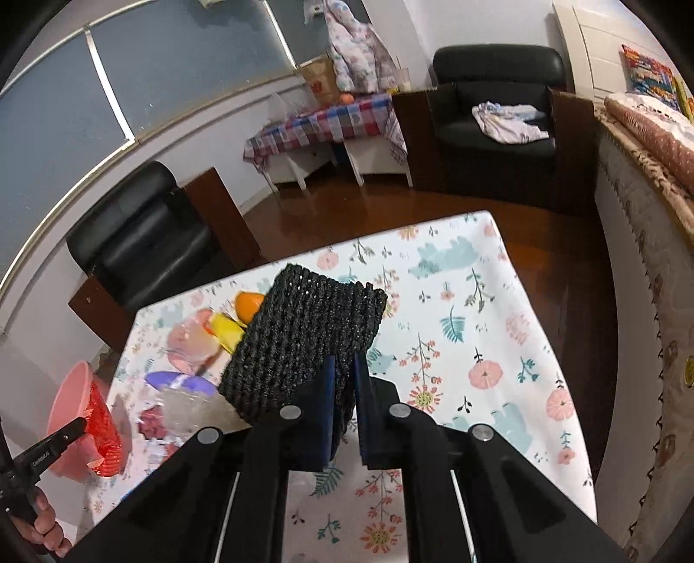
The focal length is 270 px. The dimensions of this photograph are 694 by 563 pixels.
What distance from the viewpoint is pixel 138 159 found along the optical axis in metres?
1.139

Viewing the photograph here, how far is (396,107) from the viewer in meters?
0.977

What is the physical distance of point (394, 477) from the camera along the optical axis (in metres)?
0.125

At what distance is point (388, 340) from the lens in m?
0.194

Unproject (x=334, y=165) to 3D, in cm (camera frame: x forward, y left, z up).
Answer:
(204.0, 8.9, 107.3)

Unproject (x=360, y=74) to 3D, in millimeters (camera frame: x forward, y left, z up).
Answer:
(1181, -90, 1302)

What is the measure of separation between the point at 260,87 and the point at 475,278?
2.328 m

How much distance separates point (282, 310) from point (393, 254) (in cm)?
15.0

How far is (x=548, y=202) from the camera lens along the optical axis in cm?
84.0

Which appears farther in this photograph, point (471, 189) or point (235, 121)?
point (235, 121)

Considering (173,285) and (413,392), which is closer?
(413,392)

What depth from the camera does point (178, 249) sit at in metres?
1.003

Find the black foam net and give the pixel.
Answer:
[312,338]

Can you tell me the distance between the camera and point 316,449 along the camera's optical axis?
0.206ft

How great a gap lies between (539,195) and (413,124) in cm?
63.6

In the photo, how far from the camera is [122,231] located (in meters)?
1.087

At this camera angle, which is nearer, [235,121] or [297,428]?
[297,428]

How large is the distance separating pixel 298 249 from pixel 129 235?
0.989 metres
